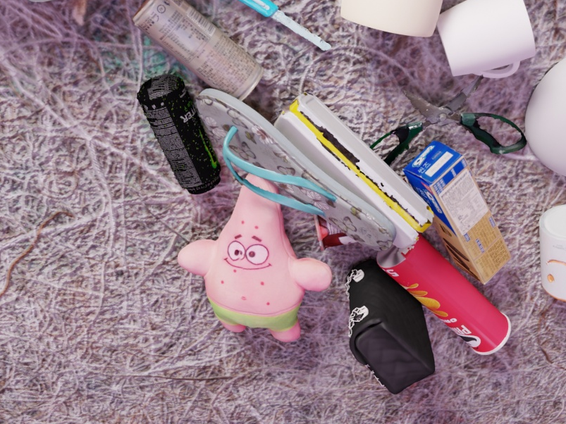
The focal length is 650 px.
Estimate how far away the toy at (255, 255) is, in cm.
80.6
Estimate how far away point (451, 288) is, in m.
0.849
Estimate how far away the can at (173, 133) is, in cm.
72.9
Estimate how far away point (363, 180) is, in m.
0.698
